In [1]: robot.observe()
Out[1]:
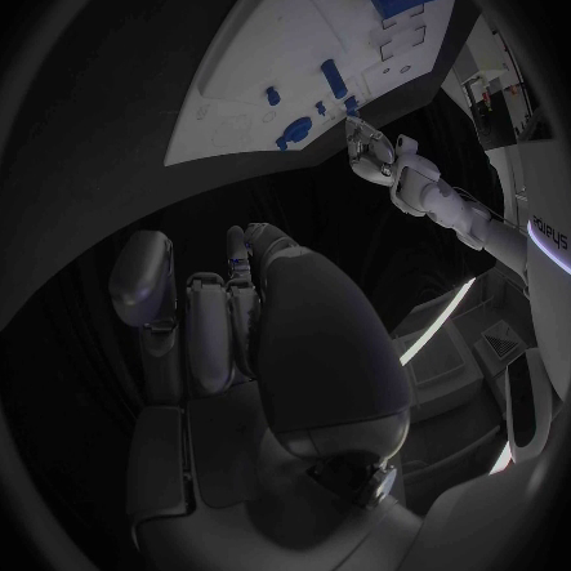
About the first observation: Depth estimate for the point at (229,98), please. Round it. Roughly 5 inches
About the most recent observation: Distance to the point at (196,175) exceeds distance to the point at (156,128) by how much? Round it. Roughly 6 inches
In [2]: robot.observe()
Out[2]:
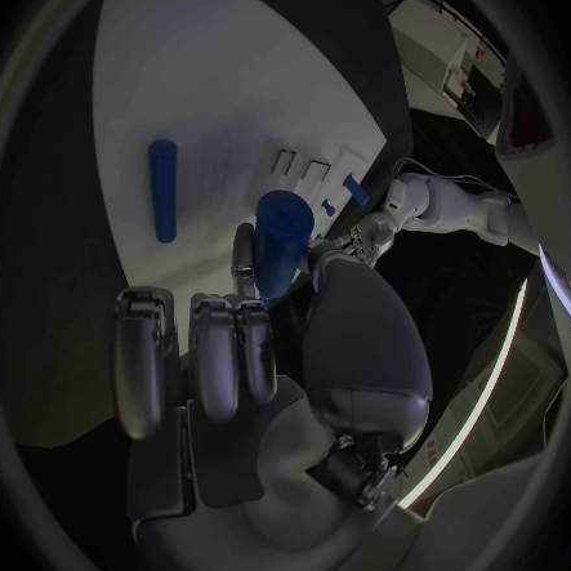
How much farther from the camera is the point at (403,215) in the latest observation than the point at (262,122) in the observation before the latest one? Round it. 4 inches
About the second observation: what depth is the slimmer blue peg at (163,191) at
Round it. Roughly 3 inches
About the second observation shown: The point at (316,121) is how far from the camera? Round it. Roughly 5 inches
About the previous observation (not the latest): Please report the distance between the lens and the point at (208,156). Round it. Roughly 9 inches
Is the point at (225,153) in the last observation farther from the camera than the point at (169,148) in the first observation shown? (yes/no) No
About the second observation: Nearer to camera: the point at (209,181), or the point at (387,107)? The point at (209,181)
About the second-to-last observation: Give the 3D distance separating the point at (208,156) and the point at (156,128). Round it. Roughly 5 inches
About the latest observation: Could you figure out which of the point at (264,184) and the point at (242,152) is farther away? The point at (264,184)
